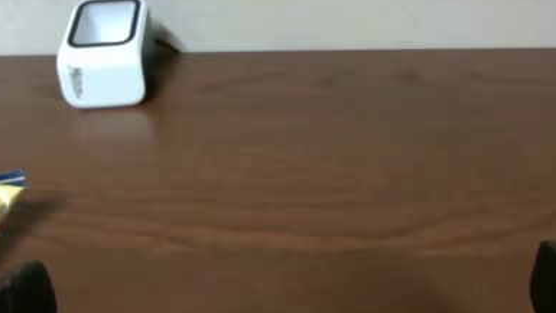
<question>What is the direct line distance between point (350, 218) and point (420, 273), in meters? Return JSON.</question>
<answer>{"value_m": 0.065}</answer>
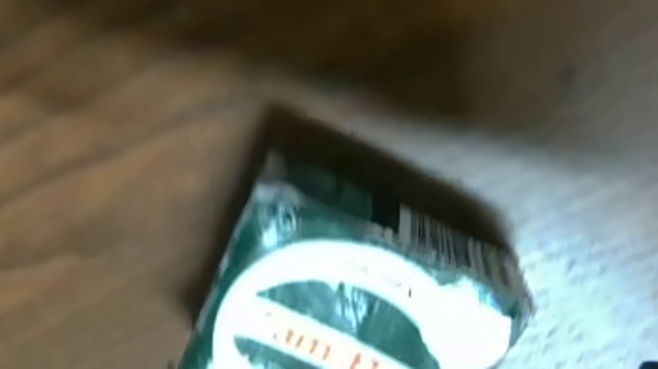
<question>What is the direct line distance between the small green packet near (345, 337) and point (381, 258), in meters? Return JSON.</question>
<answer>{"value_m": 0.019}</answer>
